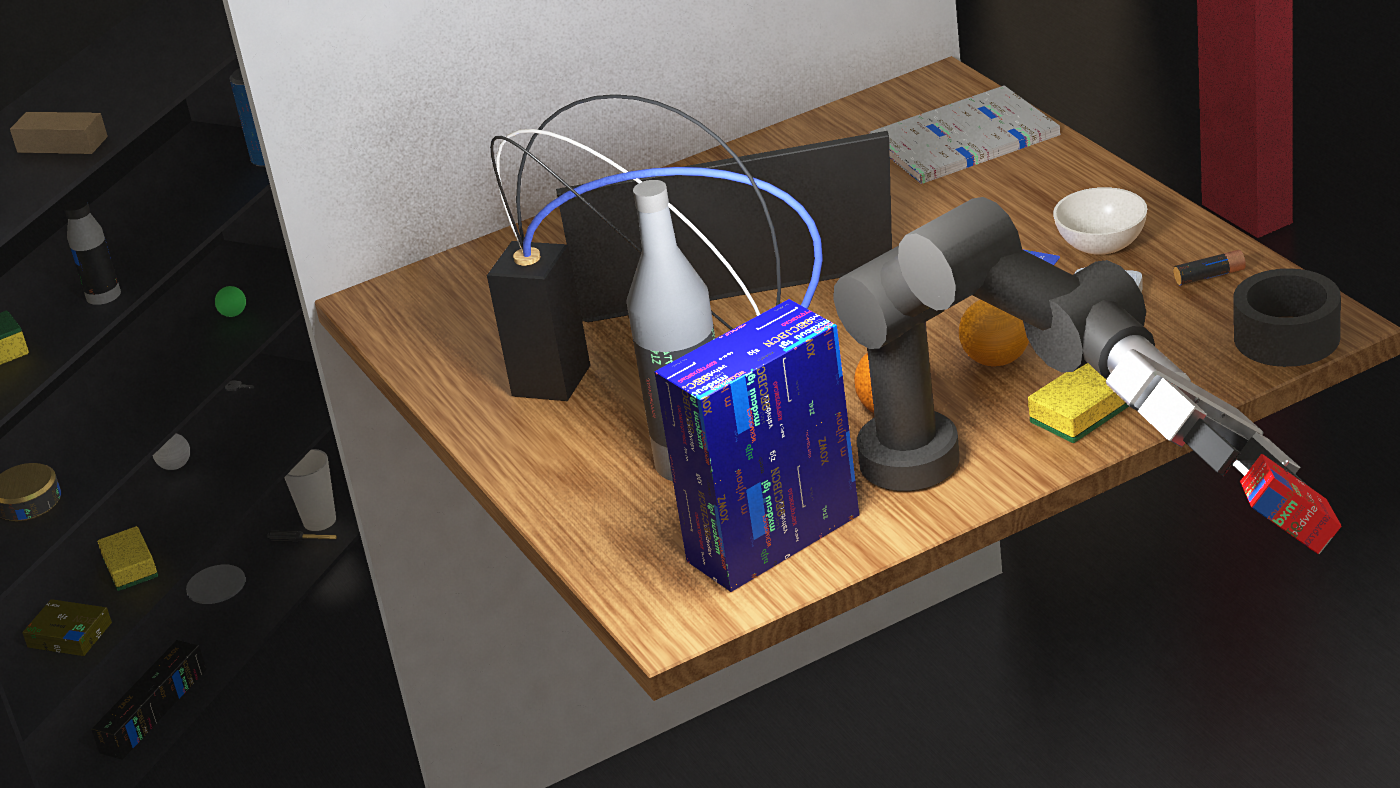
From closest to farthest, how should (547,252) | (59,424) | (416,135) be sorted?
(547,252) → (416,135) → (59,424)

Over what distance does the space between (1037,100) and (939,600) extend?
1.438 m

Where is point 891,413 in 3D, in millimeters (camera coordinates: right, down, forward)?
(176, 18, 2336)

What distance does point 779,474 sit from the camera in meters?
2.252

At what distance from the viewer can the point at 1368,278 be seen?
401.1 centimetres

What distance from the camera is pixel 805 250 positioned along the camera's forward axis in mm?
2641

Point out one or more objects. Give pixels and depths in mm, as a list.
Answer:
- box (1290, 504): 1923 mm
- sponge (1074, 404): 2390 mm

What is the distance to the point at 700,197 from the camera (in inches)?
100.22

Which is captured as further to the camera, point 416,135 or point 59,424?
point 59,424

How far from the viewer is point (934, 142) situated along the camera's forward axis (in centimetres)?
287.9

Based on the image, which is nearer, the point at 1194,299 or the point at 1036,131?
the point at 1194,299

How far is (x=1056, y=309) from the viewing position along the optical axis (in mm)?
2169

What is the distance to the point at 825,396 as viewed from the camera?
2.251 metres

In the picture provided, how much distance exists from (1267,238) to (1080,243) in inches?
63.28

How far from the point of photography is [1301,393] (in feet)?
8.017

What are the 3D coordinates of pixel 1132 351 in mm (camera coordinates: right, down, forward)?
(347, -34, 2047)

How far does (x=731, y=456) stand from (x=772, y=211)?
448mm

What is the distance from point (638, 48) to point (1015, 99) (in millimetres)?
444
